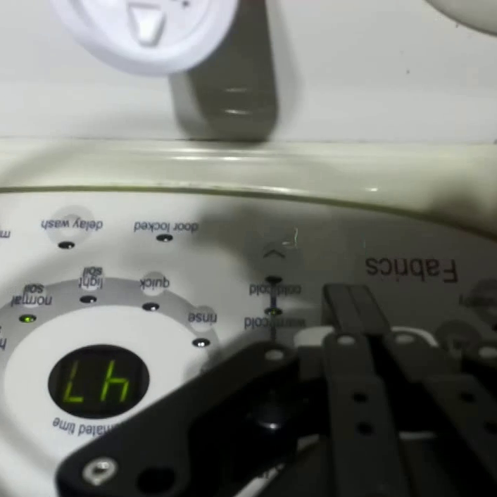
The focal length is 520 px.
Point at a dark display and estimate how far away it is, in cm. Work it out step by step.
Pixel: (101, 375)
Endpoints: (48, 381), (148, 381)
Apparent size = 148 - 48 = 100 px
Physical size: about 3.4 cm
Distance from the camera = focal length * physical size / apparent size = 520 * 3.4 / 100 = 17.7 cm
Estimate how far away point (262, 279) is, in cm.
19.1
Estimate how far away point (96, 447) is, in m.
0.091
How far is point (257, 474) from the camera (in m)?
0.116
